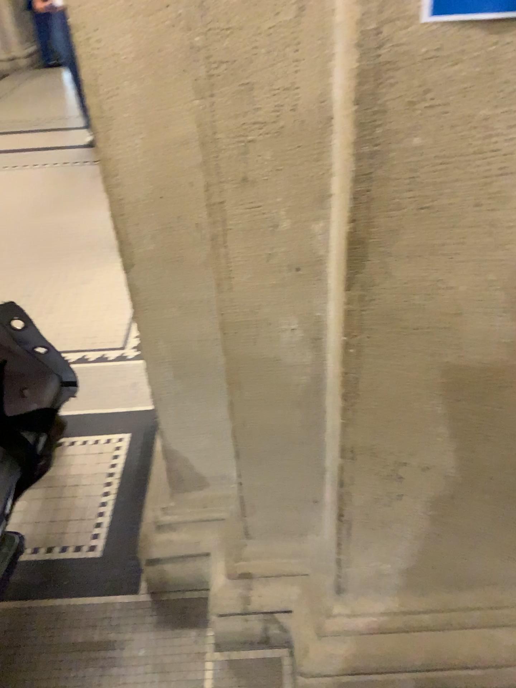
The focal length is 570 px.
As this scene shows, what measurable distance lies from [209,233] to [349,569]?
70 cm

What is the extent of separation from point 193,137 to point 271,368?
0.40 metres

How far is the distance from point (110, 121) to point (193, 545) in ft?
3.26

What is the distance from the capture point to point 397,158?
25.5 inches

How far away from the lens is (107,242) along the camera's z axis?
3297mm

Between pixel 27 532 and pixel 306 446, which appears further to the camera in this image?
pixel 27 532

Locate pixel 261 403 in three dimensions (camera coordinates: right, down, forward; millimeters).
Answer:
(3, 111, 1039)

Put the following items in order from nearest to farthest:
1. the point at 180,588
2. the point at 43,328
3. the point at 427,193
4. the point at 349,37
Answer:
the point at 349,37 < the point at 427,193 < the point at 180,588 < the point at 43,328

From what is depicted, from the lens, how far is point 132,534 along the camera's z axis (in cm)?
164

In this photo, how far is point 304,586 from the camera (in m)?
1.24

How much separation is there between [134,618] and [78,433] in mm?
750

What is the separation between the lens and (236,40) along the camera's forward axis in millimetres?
704

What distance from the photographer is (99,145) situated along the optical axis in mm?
914

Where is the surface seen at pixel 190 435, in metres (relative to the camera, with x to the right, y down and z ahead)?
(-0.15, 0.21, 1.30)

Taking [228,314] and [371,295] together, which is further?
[228,314]

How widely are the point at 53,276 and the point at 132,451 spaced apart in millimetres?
1419

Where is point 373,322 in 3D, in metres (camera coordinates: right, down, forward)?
(0.15, -0.03, 0.77)

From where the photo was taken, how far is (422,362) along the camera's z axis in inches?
32.2

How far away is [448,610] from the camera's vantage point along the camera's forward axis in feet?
3.81

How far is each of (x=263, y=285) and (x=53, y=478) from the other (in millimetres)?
1253

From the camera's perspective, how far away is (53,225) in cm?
353

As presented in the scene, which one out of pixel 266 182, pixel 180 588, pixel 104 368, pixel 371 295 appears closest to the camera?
pixel 371 295

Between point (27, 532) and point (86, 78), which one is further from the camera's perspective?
point (27, 532)
